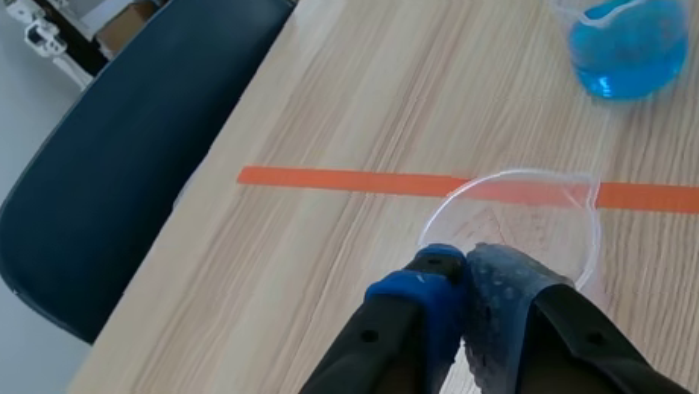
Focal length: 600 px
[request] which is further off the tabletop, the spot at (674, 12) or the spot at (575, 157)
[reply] It's the spot at (674, 12).
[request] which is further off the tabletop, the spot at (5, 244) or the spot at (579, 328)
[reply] It's the spot at (579, 328).
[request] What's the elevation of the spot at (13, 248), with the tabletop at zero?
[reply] Its height is 5.5 cm.
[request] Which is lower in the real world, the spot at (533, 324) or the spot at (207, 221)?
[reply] It's the spot at (207, 221).
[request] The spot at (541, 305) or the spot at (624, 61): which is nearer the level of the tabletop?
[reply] The spot at (624, 61) is lower.
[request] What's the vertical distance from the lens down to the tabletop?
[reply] The camera is at 32.3 cm.
